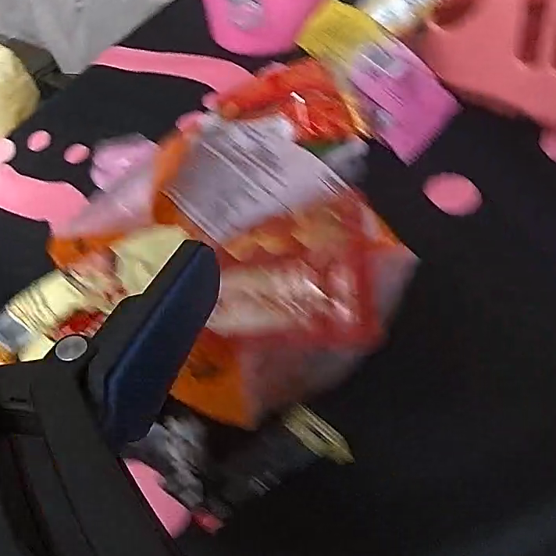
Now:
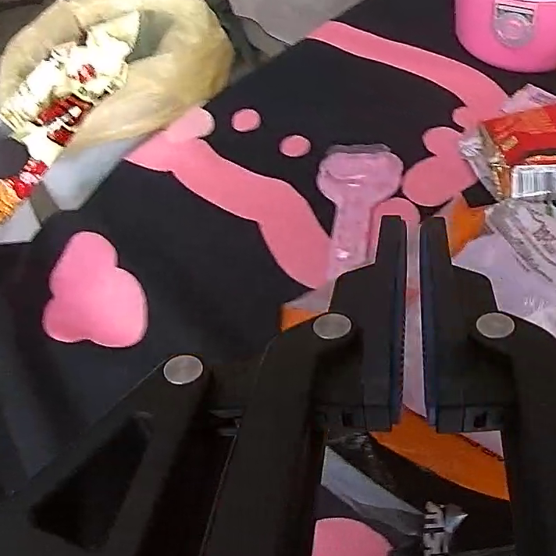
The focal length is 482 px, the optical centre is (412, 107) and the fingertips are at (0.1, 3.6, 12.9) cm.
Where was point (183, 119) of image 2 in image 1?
out of view
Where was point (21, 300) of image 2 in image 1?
out of view
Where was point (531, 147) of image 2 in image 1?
[244, 108]
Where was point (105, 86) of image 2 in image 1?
out of view
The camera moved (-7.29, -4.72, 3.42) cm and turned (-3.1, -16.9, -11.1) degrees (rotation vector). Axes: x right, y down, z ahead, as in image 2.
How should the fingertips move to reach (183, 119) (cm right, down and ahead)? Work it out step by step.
Same point in image 1: out of view, so can't triangulate
Depth ≈ 32.1 cm
Right of the camera ≈ -16.5 cm
Down from the camera ≈ 0.8 cm
Offset = (right, down, depth) - fingertips = (-16.5, 0.8, 32.1) - (0.1, 3.6, 12.9) = (-16.6, -2.8, 19.2) cm
Between the fingers? no
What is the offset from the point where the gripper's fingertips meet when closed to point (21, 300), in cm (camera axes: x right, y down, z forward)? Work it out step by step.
Same point in image 1: out of view, so can't triangulate
Depth ≈ 20.0 cm
Right of the camera ≈ -23.6 cm
Down from the camera ≈ 11.6 cm
Offset = (right, down, depth) - fingertips = (-23.6, 11.6, 20.0) - (0.1, 3.6, 12.9) = (-23.7, 8.0, 7.1) cm
Between the fingers? no
